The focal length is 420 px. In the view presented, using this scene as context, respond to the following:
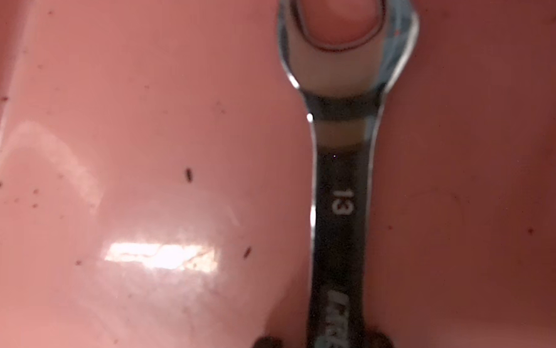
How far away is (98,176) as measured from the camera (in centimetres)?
8.8

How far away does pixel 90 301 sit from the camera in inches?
3.85

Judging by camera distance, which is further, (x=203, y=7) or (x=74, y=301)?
(x=74, y=301)

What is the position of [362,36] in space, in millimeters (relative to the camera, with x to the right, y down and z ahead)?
(16, -24, 74)

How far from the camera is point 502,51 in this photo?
0.07 m

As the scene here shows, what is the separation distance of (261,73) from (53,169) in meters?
0.05

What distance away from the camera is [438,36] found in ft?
0.24

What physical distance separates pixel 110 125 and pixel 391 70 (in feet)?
0.18

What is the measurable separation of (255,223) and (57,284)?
45 millimetres

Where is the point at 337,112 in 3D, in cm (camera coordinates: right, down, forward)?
(1.1, -1.1, 7.8)

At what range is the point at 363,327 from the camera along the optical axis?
0.09 meters

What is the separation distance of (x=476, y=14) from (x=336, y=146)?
34 millimetres

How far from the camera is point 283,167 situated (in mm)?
84

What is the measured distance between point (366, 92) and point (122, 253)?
0.194 feet

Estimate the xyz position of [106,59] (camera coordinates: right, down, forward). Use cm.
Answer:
(-3.2, -2.0, 8.0)

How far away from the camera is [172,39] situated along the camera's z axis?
77 millimetres

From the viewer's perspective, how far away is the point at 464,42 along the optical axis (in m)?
0.07

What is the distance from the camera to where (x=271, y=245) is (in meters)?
0.09

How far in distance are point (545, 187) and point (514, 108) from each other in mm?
17
